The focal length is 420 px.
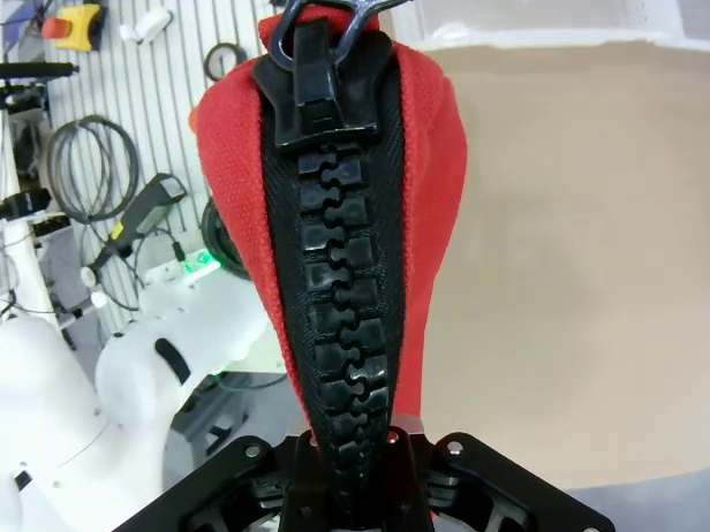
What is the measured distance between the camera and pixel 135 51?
529 mm

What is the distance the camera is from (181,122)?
21.60 inches

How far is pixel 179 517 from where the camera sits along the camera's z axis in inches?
2.83

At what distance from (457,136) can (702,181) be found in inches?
13.87

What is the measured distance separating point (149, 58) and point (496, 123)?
0.514 metres

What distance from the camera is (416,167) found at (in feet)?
0.252

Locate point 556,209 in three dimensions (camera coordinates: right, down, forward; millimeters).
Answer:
(177, -51, 339)

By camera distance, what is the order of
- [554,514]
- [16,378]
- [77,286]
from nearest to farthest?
[554,514]
[16,378]
[77,286]

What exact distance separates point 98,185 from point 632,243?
0.769 metres

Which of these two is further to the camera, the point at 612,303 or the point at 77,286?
the point at 77,286

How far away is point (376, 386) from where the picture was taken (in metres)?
0.076

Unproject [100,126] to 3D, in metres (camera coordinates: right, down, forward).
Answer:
(-0.423, -0.237, 0.582)

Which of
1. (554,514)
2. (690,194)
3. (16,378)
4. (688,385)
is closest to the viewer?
(554,514)

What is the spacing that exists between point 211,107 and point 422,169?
4.6cm

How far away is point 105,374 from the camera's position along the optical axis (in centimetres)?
38.5

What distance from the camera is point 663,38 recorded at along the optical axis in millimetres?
256

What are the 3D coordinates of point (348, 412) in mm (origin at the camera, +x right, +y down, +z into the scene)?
(-1, 28, 77)

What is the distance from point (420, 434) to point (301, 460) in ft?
0.106

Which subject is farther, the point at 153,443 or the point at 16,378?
the point at 153,443

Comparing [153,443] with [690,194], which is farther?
[153,443]

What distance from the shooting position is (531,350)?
38.5 cm

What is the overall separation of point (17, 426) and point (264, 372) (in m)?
0.398

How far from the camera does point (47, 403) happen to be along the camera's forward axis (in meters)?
0.283
